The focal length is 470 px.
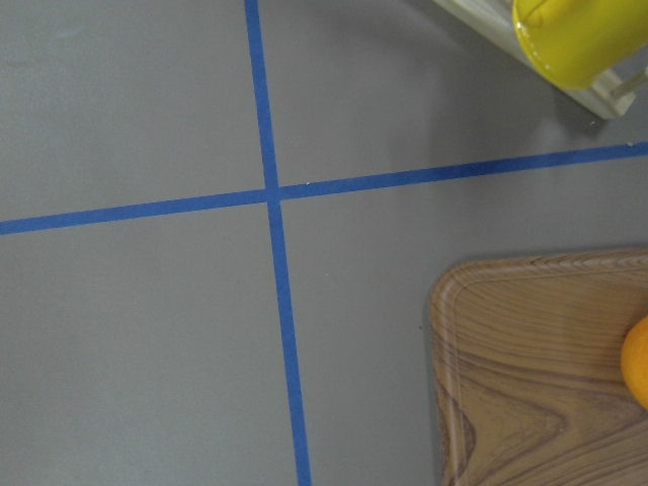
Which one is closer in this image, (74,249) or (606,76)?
(606,76)

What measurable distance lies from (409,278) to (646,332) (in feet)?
0.51

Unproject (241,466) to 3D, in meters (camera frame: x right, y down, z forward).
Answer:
(-0.062, 0.166, 0.353)

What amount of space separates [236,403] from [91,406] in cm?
11.1

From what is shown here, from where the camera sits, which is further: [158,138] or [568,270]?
[158,138]

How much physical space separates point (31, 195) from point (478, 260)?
0.34m

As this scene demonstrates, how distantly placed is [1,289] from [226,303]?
0.577 ft

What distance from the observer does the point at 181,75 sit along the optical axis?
1.183 ft

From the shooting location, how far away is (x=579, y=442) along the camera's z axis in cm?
33.1

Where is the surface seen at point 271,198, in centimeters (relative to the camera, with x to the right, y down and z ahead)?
(-4.0, -3.5, 35.7)

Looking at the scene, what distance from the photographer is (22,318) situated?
36.1 centimetres

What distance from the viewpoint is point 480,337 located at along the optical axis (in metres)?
0.34

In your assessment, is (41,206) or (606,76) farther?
(41,206)

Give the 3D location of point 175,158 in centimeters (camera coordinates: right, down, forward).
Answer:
(-11.3, -6.6, 35.9)

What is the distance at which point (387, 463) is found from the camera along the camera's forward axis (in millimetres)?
349

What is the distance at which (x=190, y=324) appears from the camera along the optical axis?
35.6 cm

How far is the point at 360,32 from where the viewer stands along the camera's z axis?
1.166ft

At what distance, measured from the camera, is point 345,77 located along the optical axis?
0.36m

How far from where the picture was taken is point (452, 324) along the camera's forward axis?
0.34 metres

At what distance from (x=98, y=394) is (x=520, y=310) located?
0.32 meters

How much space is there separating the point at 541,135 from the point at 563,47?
0.09 m
